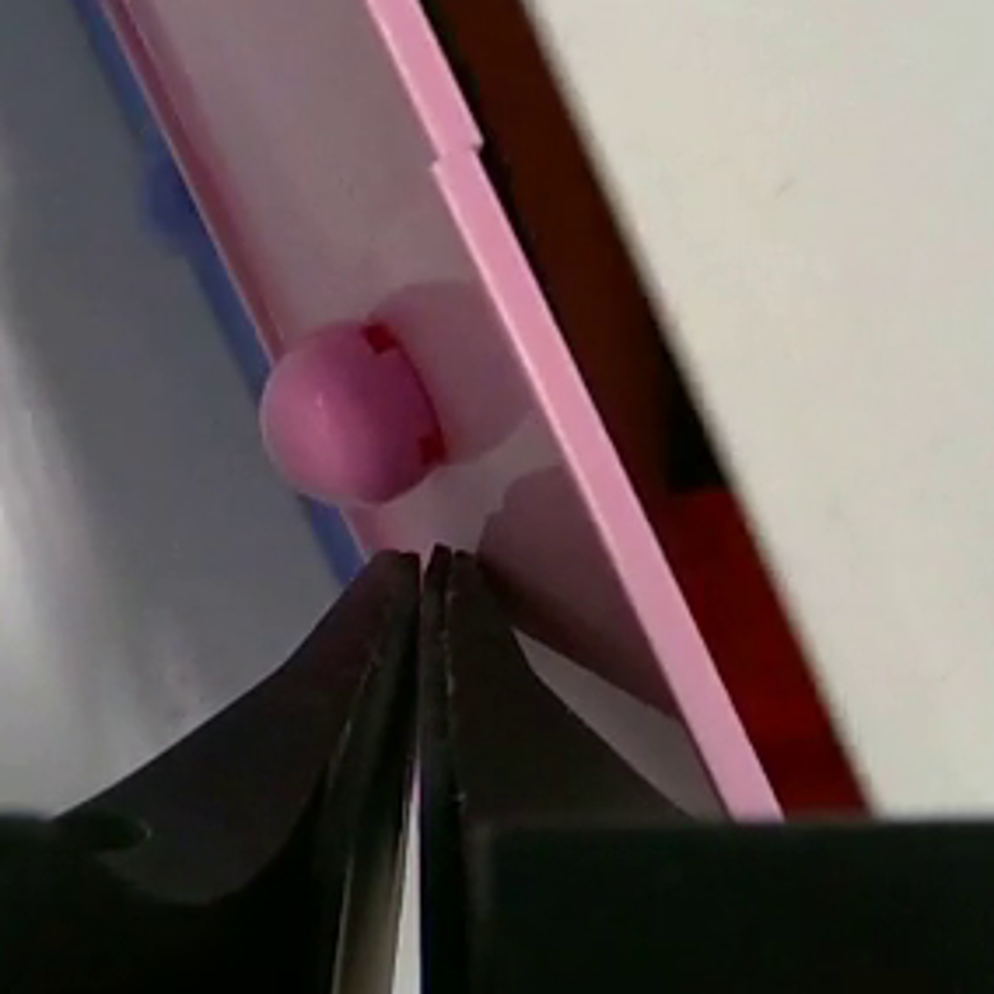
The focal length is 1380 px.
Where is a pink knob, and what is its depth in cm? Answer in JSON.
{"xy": [344, 414], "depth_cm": 13.4}
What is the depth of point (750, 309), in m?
0.111
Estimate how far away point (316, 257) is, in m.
0.149
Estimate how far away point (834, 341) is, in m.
0.114
